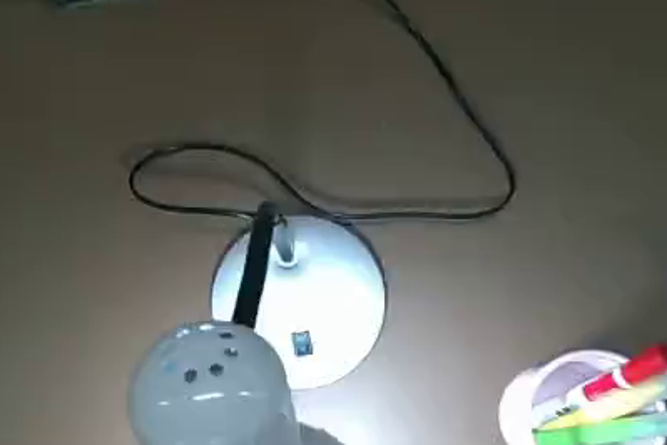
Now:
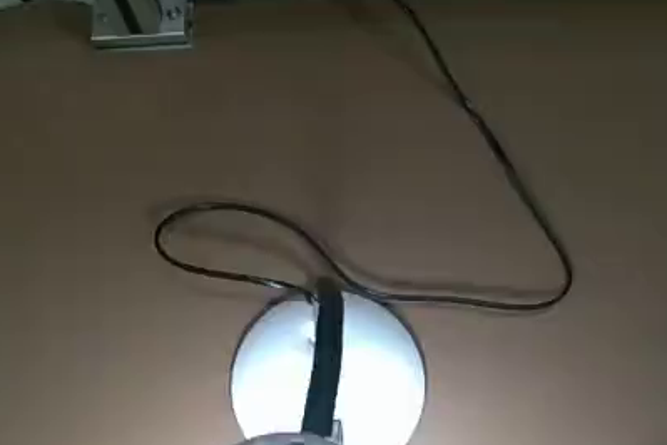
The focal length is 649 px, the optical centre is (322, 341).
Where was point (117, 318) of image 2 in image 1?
[105, 258]
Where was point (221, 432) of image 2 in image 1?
hidden
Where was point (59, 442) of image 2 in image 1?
[66, 373]
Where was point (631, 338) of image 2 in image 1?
[572, 236]
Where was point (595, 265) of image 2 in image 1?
[537, 170]
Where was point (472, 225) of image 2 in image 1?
[420, 142]
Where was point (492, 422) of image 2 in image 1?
[448, 322]
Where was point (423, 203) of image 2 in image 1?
[374, 126]
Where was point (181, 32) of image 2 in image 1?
out of view
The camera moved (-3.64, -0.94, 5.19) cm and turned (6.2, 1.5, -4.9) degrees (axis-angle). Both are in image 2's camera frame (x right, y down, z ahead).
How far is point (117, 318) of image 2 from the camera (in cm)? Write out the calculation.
Same point in image 1: (105, 258)
Lens distortion: small
Corrected for the turn = (105, 258) rotated by (-6.2, -1.5, 4.9) degrees = (93, 309)
Parallax in x = 93 - 117 = -24 px
Pixels from centre = 93 - 322 = -229 px
Depth = (focal length * move right - pixels from centre * move ahead) / parallax = (649 * (-3.64) - (-229) * 5.19) / (-24) = (-2362.36 - (-1188.51)) / (-24) = -1173.85 / (-24) = 48.9 cm
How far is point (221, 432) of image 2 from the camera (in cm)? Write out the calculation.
Same point in image 1: hidden, so can't triangulate
Depth by eye ≈ 46.7 cm
